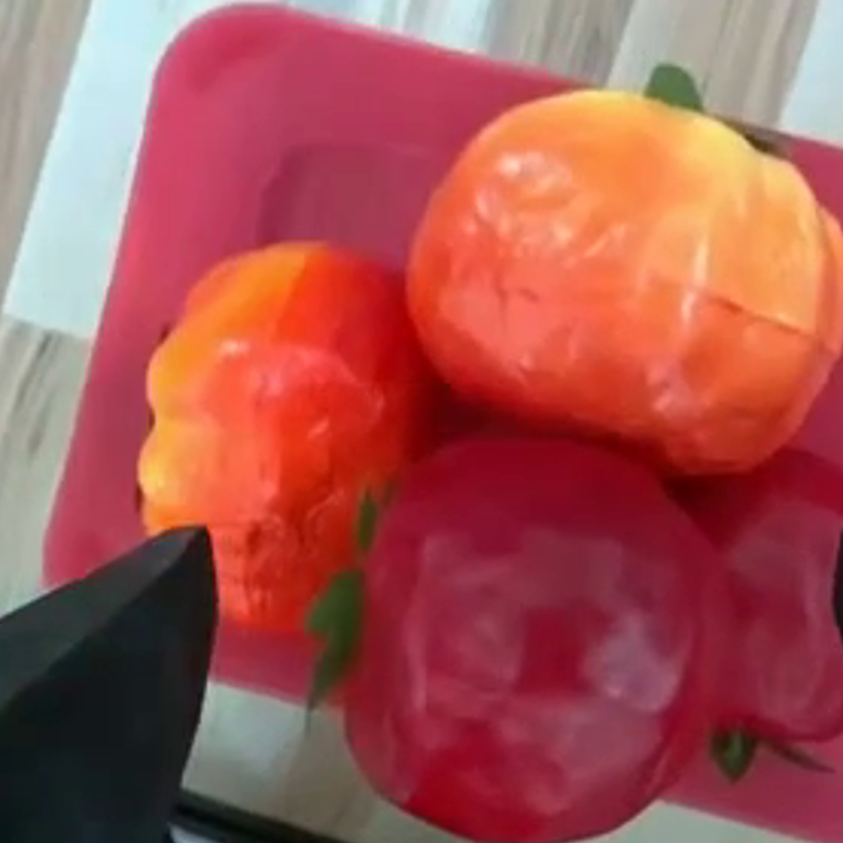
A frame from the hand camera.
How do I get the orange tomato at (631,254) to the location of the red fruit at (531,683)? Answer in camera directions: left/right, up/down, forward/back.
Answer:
Left: 1.8 centimetres, down: 6.2 centimetres, back: 2.1 centimetres
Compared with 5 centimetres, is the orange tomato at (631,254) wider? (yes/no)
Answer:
Yes
